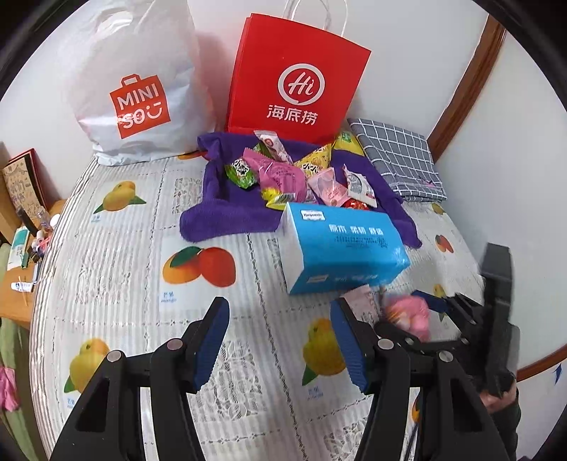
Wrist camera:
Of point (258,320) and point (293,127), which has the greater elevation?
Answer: point (293,127)
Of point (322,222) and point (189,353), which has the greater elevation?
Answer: point (189,353)
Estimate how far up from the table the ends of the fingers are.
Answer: 9 centimetres
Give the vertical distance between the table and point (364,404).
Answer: 0 centimetres
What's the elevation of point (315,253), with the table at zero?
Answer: 6 centimetres
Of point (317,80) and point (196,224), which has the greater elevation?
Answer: point (317,80)
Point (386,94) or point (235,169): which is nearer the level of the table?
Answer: point (235,169)
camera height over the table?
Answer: 21 centimetres
